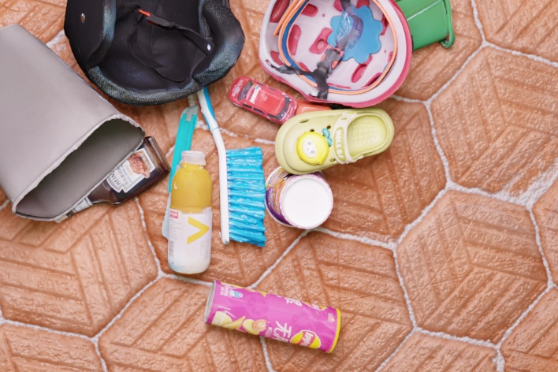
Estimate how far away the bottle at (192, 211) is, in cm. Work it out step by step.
Edges: (192, 150), (188, 274)
True size parallel to the image plane ≈ 19.5 cm
Apparent size = √((192 - 188)² + (274 - 150)²) = 124 px
Focal length ≈ 720 px
Distance from the camera = focal length · true size / apparent size = 720 · 19.5 / 124 = 113.2 cm
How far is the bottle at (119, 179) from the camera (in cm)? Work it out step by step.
Edges: (60, 221), (151, 136)
True size parallel to the image plane ≈ 19.7 cm
Apparent size = √((151 - 60)² + (221 - 136)²) = 125 px
Distance from the camera = focal length · true size / apparent size = 720 · 19.7 / 125 = 113.5 cm
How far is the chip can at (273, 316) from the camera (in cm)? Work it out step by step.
Edges: (207, 301), (339, 333)
True size parallel to the image plane ≈ 21.8 cm
Apparent size = √((339 - 207)² + (333 - 301)²) = 136 px
Distance from the camera = focal length · true size / apparent size = 720 · 21.8 / 136 = 115.4 cm
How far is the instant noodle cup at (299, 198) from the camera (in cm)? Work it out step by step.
Edges: (265, 198), (333, 198)
True size parallel to the image plane ≈ 10.8 cm
Apparent size = 333 - 265 = 68 px
Distance from the camera = focal length · true size / apparent size = 720 · 10.8 / 68 = 114.4 cm
